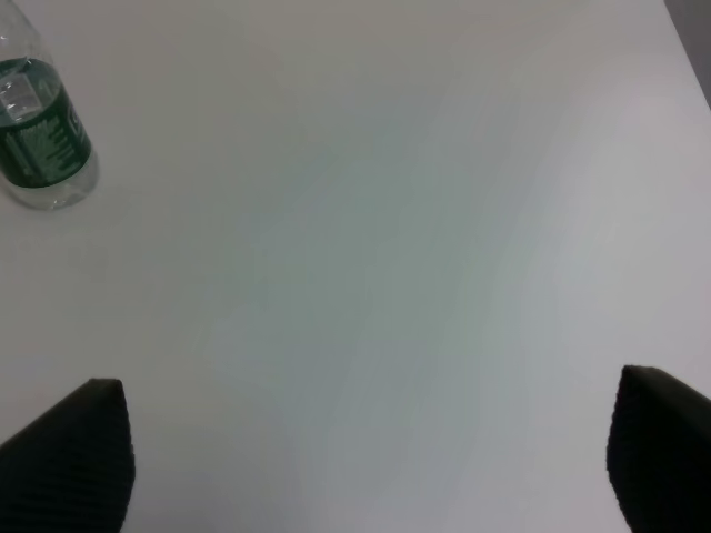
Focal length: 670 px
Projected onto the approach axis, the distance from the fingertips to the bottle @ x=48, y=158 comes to 252 mm.
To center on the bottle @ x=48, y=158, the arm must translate left.
